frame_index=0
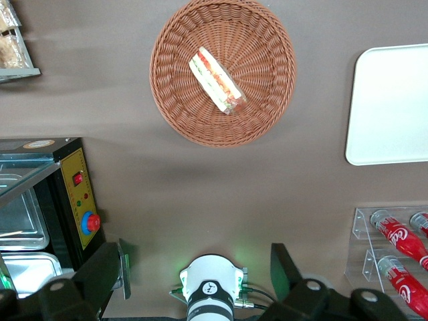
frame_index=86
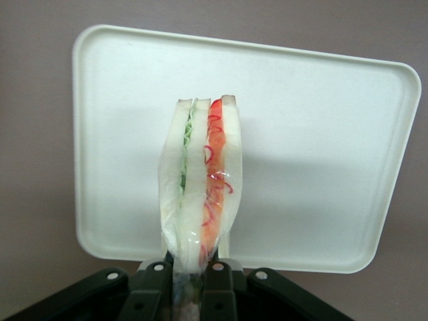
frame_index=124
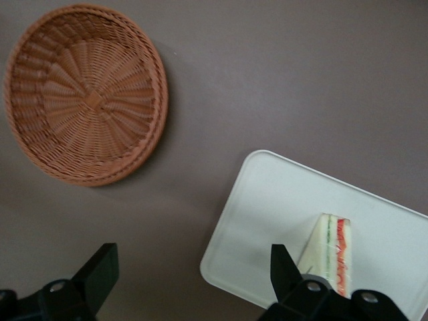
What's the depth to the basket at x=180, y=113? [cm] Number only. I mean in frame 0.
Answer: 57.9
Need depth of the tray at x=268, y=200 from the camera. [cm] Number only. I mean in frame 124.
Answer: 45.3
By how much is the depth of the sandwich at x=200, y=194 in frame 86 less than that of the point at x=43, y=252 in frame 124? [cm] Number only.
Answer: 38.1
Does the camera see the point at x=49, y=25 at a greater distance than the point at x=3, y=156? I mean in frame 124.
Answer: nope
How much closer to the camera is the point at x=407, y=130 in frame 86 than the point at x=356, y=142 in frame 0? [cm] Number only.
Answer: 31.0
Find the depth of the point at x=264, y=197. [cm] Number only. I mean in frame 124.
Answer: 45.3
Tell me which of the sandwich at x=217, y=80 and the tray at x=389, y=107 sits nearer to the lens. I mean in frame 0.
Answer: sandwich
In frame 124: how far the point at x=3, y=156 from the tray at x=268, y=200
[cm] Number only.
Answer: 52.5
